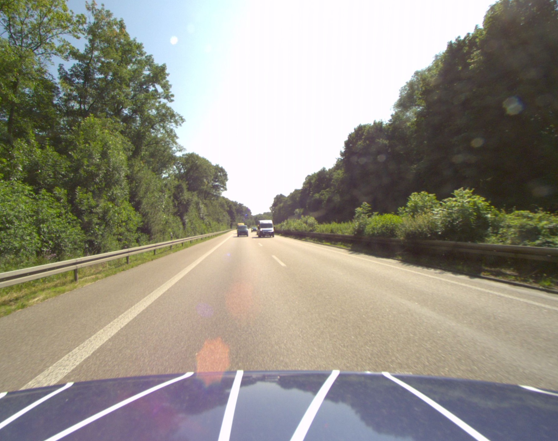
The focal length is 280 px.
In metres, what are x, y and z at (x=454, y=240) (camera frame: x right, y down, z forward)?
(5.69, 0.67, 10.32)

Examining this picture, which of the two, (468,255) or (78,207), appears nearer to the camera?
(468,255)

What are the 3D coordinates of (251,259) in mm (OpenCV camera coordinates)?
(-1497, 1970, 14222)

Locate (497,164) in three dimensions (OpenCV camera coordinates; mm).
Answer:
(18657, -4842, 27925)

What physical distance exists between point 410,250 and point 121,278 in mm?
11157

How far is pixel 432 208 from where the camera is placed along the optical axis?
1429 cm

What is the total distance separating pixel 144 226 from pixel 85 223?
7.94 m

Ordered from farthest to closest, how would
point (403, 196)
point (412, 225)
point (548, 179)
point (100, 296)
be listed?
point (403, 196)
point (548, 179)
point (412, 225)
point (100, 296)

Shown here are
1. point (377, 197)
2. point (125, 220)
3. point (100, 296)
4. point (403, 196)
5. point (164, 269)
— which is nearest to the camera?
point (100, 296)

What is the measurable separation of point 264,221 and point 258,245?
19.4 meters

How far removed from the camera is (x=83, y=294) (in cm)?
688

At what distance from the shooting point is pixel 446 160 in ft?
109

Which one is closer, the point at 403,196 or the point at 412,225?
the point at 412,225

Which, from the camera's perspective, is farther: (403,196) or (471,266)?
(403,196)

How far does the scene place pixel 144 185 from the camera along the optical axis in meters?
20.4

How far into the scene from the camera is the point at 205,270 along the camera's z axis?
10.7 m

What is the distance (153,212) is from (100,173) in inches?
328

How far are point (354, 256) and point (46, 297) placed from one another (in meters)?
12.6

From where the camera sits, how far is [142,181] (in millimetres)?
19685

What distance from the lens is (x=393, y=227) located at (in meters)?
13.9

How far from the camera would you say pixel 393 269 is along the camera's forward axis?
34.9 feet

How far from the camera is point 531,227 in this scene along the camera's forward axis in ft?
28.3

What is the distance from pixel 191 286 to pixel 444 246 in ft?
27.4
